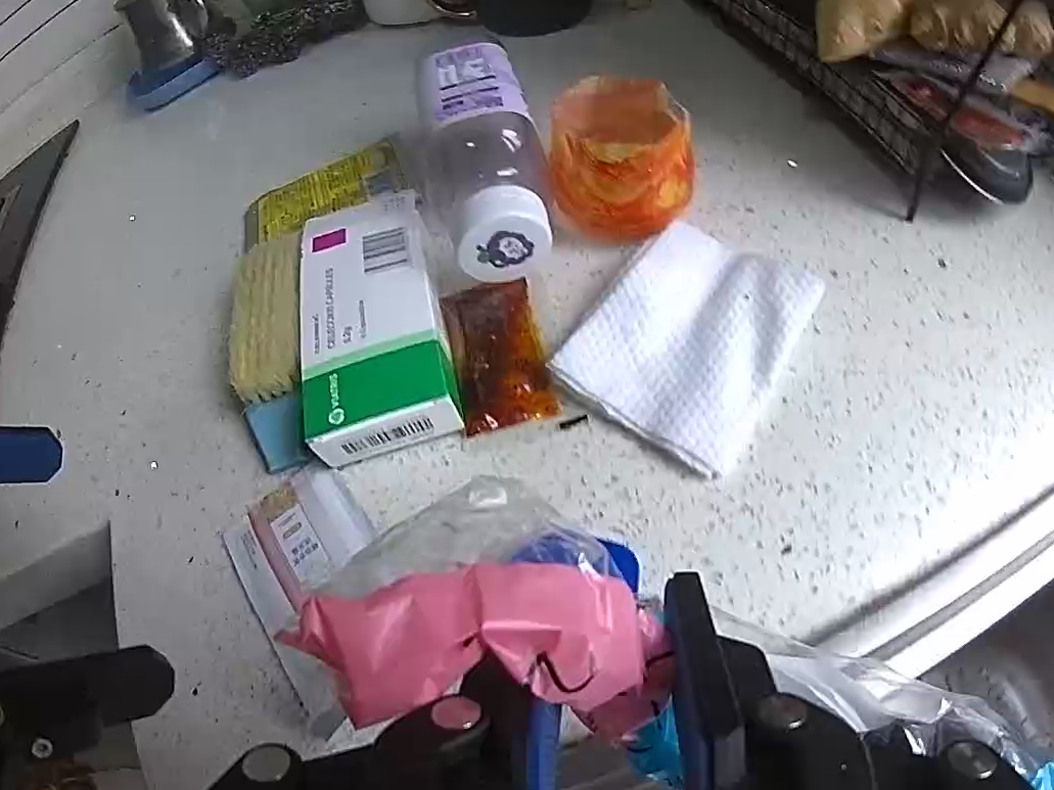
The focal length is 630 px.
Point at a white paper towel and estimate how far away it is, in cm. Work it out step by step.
Pixel: (687, 346)
Opposite edges: (614, 285), (777, 386)
Size in pixels = √((777 - 614)² + (386 - 285)²) = 192 px
Physical size ≈ 7.4 cm
Depth = focal length × physical size / size in pixels = 630 × 7.4 / 192 = 24.3 cm
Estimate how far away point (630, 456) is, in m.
0.226
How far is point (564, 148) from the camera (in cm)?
23.5
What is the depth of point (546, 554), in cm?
9.9
